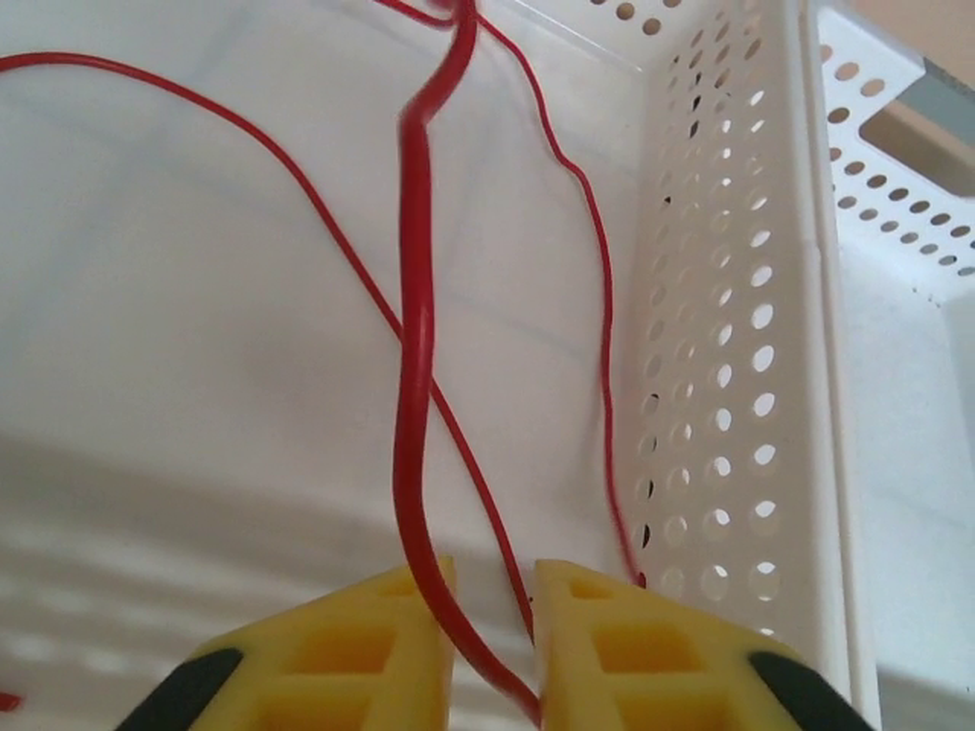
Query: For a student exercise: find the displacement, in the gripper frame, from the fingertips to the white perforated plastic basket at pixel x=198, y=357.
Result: 8.2 centimeters to the left, then 0.0 centimeters up, then 8.3 centimeters forward.
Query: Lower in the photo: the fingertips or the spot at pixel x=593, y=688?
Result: The spot at pixel x=593, y=688.
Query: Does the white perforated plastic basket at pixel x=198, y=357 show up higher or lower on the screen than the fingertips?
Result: Higher.
